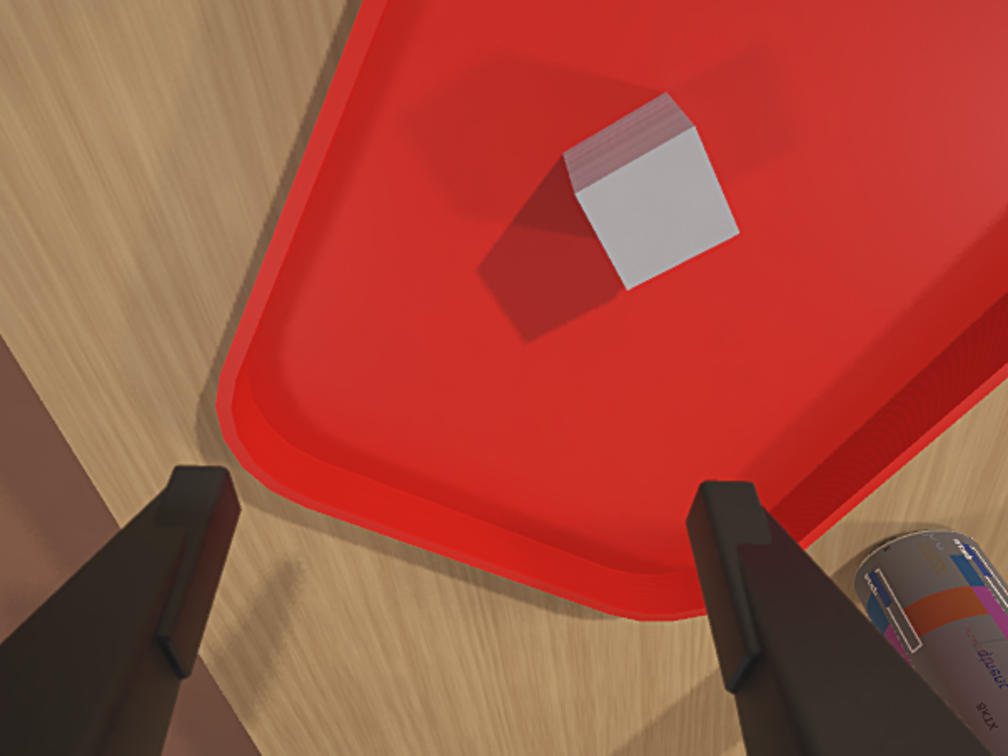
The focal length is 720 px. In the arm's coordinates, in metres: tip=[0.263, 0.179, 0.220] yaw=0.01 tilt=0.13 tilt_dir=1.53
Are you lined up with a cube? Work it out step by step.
Cube: at (650, 191)
Going straight down, the gripper lands at: (470, 178)
Offset right in the image ~ 0.046 m
Offset up in the image ~ 0.010 m
Image right, in the arm's axes = (cos(yaw), sin(yaw)) = (cos(0.01), sin(0.01)) = (1.000, 0.010)
Image up, in the arm's axes = (-sin(yaw), cos(yaw)) = (-0.010, 1.000)
Move = offset right * image right + offset up * image up = 0.046 * (1.000, 0.010) + 0.010 * (-0.010, 1.000) = (0.046, 0.010) m
Goal = tip + move = (0.263, 0.179) + (0.046, 0.010) = (0.309, 0.189) m
Length of the move = sqrt(0.046**2 + 0.010**2) = 0.047 m
Lined up (within 0.02 m)? 0.047 >= 0.02, so no
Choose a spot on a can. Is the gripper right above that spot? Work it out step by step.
Can: at (945, 621)
Going straight down, the gripper lands at: (470, 178)
Offset right in the image ~ 0.185 m
Offset up in the image ~ -0.150 m
Image right, in the arm's axes = (cos(yaw), sin(yaw)) = (cos(0.01), sin(0.01)) = (1.000, 0.010)
Image up, in the arm's axes = (-sin(yaw), cos(yaw)) = (-0.010, 1.000)
Move = offset right * image right + offset up * image up = 0.185 * (1.000, 0.010) + (-0.150) * (-0.010, 1.000) = (0.186, -0.148) m
Goal = tip + move = (0.263, 0.179) + (0.186, -0.148) = (0.449, 0.031) m
Length of the move = sqrt(0.186**2 + (-0.148)**2) = 0.238 m
Lined up (within 0.02 m)? 0.238 >= 0.02, so no
